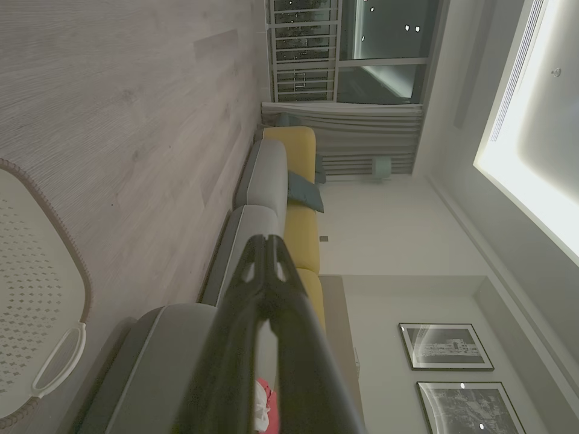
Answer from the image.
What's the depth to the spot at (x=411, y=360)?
2.50 m, roughly.
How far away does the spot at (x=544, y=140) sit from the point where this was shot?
Estimated at 2.93 m.
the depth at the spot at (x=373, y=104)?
That's 4.35 m.
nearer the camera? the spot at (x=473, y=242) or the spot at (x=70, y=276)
The spot at (x=70, y=276) is closer.
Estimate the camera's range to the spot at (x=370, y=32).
Roughly 3.86 m from the viewpoint.
